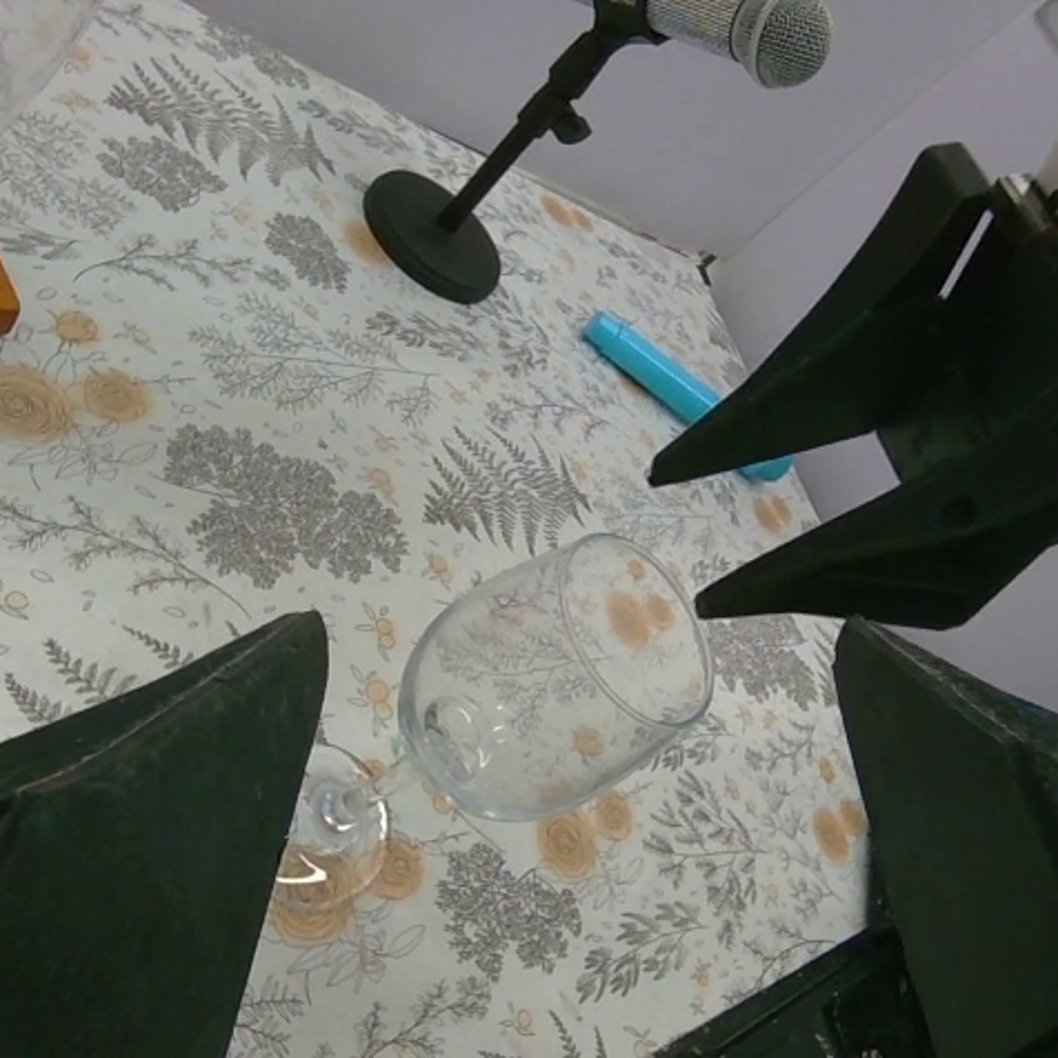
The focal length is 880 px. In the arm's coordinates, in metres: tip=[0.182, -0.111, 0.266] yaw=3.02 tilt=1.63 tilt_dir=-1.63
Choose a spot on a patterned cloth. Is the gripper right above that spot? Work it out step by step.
Patterned cloth: at (230, 425)
Spot straight below the gripper: (66, 980)
Offset right in the picture ~ -0.028 m, ignoring height (the point only appears right of the landing spot because of the viewpoint)
Offset up in the picture ~ 0.253 m
Picture right, in the arm's axes = (cos(yaw), sin(yaw)) = (cos(3.02), sin(3.02)) = (-0.993, 0.121)
Picture up, in the arm's axes = (-sin(yaw), cos(yaw)) = (-0.121, -0.993)
Move = offset right * picture right + offset up * picture up = -0.028 * (-0.993, 0.121) + 0.253 * (-0.121, -0.993) = (-0.003, -0.255) m
New position = tip + move = (0.182, -0.111) + (-0.003, -0.255) = (0.179, -0.366) m
Length of the move = sqrt((-0.003)**2 + (-0.255)**2) = 0.255 m
Lined up (within 0.02 m)? 0.255 >= 0.02, so no
